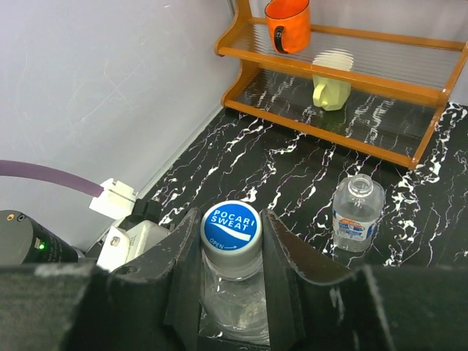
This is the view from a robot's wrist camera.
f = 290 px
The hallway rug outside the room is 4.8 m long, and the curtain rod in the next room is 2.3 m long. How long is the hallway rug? 4.8 m
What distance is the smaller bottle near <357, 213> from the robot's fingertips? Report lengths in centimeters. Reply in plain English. Straight-line range from the fingertips to the smaller bottle near <357, 213>: 29.1 centimeters.
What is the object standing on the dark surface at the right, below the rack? A clear plastic bottle
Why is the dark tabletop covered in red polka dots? It isn't; it has white marble-like veins.
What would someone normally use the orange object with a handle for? Drinking hot beverages
